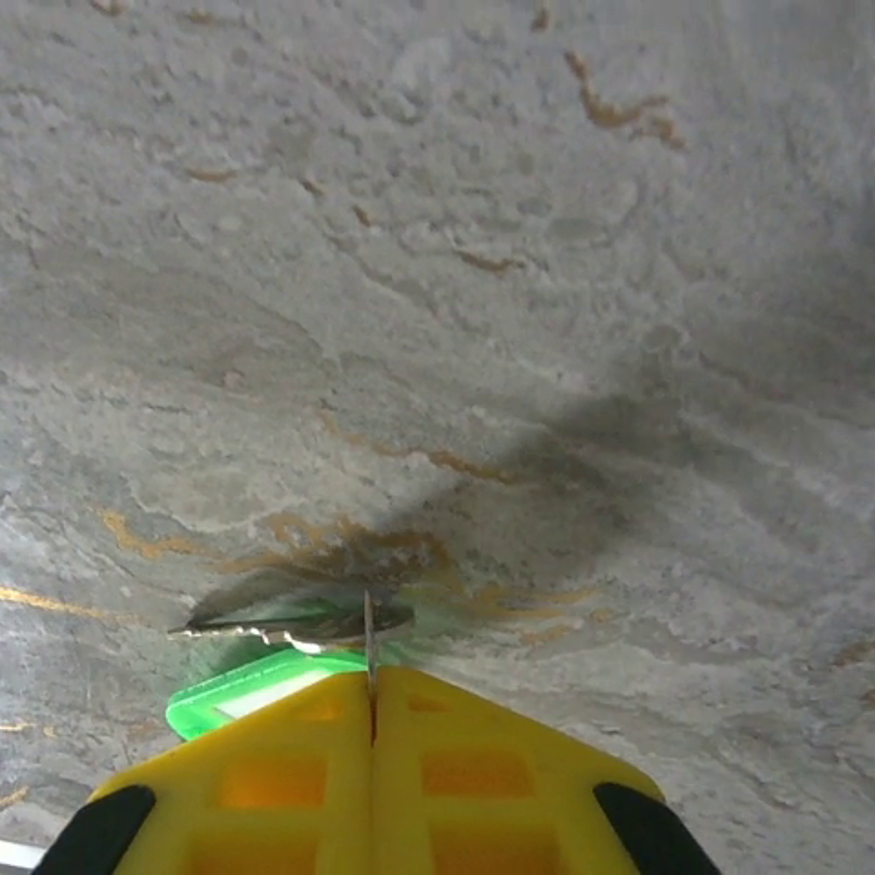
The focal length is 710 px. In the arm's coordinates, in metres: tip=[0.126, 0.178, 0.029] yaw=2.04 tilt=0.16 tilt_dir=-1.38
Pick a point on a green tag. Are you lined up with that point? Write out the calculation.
Green tag: pixel (236, 693)
Spot straight below the gripper: (390, 622)
Gap right in the picture: about -0.026 m
Gap up in the picture: about -0.015 m
Picture right, in the arm's axes = (cos(yaw), sin(yaw)) = (cos(2.04), sin(2.04)) = (-0.452, 0.892)
Picture up, in the arm's axes = (-sin(yaw), cos(yaw)) = (-0.892, -0.452)
Move = gap right * picture right + gap up * picture up = -0.026 * (-0.452, 0.892) + (-0.015) * (-0.892, -0.452) = (0.025, -0.016) m
New position = tip + move = (0.126, 0.178) + (0.025, -0.016) = (0.151, 0.162) m
Distance to move = sqrt(0.025^2 + (-0.016)^2) = 0.030 m
Lined up (within 0.02 m)? 0.030 >= 0.02, so no
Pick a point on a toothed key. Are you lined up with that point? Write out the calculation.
Toothed key: pixel (290, 626)
Spot straight below the gripper: (390, 622)
Gap right in the picture: about -0.016 m
Gap up in the picture: about -0.002 m
Picture right, in the arm's axes = (cos(yaw), sin(yaw)) = (cos(2.04), sin(2.04)) = (-0.452, 0.892)
Picture up, in the arm's axes = (-sin(yaw), cos(yaw)) = (-0.892, -0.452)
Move = gap right * picture right + gap up * picture up = -0.016 * (-0.452, 0.892) + (-0.002) * (-0.892, -0.452) = (0.009, -0.013) m
New position = tip + move = (0.126, 0.178) + (0.009, -0.013) = (0.135, 0.165) m
Distance to move = sqrt(0.009^2 + (-0.013)^2) = 0.016 m
Lined up (within 0.02 m)? 0.016 < 0.02, so yes
